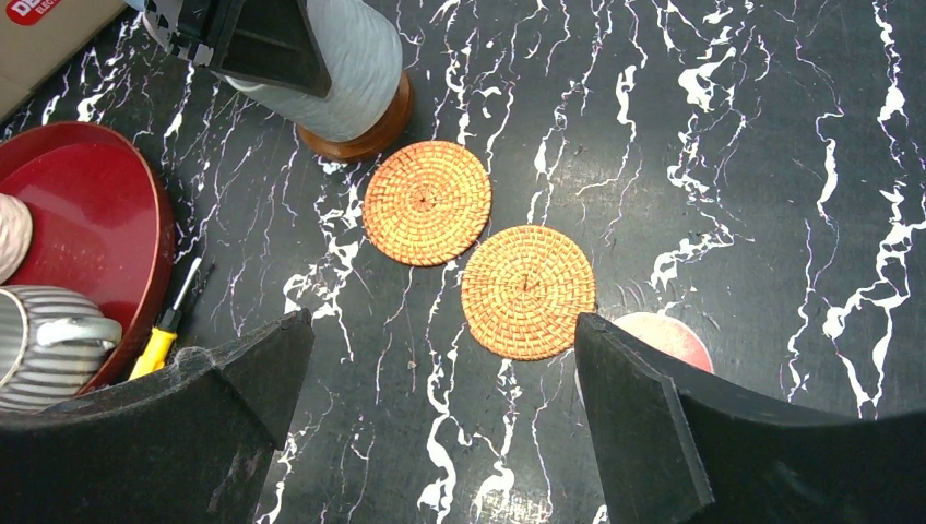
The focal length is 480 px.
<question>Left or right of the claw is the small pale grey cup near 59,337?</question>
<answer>left</answer>
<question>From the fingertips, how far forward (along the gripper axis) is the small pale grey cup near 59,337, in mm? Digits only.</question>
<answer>102</answer>
